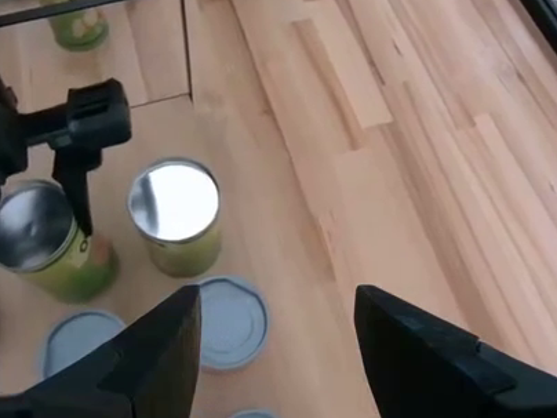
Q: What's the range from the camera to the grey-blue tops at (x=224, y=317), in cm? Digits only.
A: 30.9
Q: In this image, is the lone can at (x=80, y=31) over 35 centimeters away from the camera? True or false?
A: true
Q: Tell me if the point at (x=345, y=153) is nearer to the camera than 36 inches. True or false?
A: true
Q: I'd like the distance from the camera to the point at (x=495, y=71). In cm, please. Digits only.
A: 60.0
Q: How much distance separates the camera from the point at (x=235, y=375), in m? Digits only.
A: 0.398
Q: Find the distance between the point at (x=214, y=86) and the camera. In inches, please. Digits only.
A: 21.3
